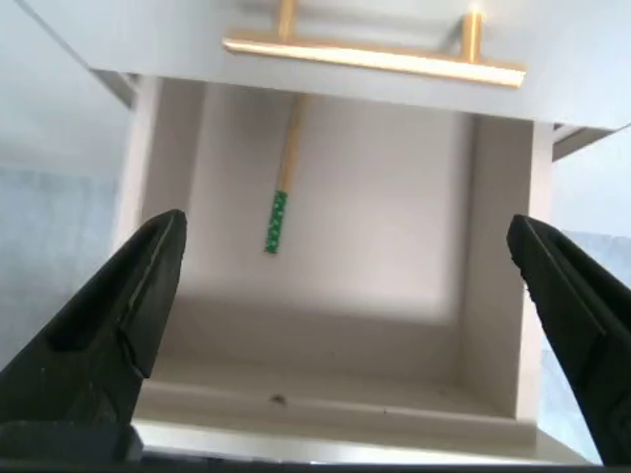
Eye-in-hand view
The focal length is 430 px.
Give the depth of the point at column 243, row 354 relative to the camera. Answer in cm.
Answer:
Maybe 46.4 cm.
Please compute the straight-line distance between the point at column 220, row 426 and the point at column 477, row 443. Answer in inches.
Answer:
Around 7.7 in, point to point.
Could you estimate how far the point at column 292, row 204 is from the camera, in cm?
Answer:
Somewhere near 47.0 cm.
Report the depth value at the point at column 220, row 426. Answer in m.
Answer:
0.310 m from the camera.
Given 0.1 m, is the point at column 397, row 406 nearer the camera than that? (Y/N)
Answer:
N
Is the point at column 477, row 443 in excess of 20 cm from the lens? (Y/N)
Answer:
Y
